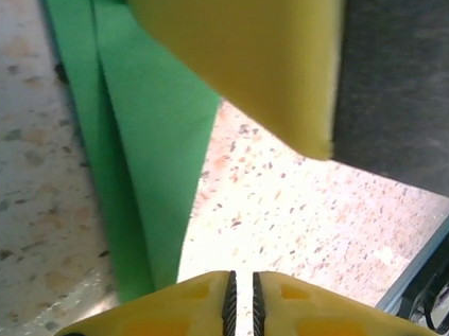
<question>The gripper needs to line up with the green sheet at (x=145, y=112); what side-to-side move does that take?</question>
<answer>1.9 centimetres left.</answer>
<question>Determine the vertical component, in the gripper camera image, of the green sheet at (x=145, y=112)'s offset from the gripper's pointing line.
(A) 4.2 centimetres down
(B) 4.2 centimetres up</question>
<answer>(B)</answer>
